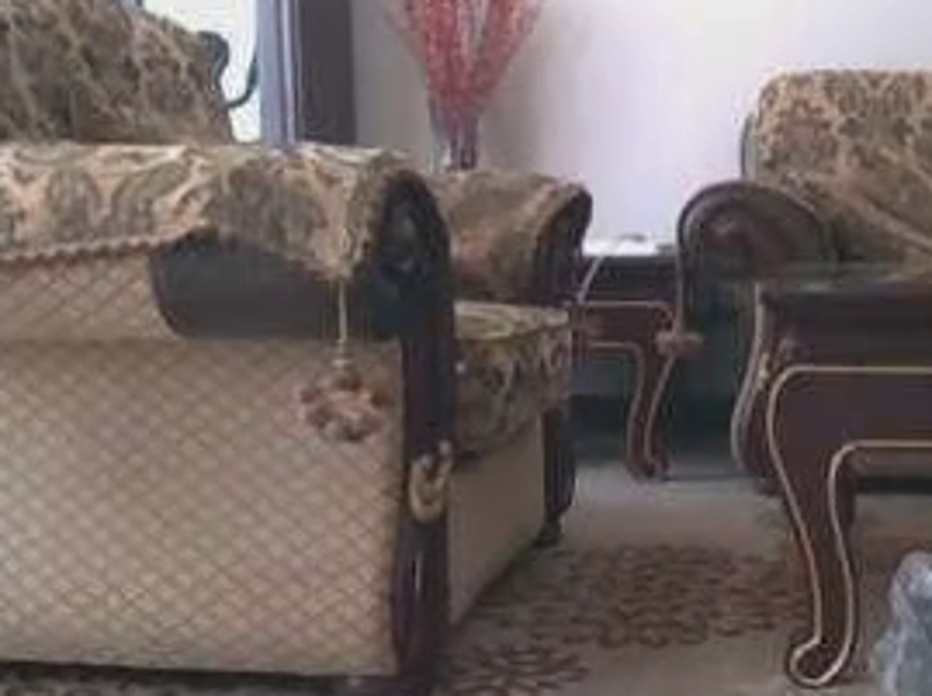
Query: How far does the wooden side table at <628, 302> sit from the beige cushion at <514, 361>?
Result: ~112.3 cm
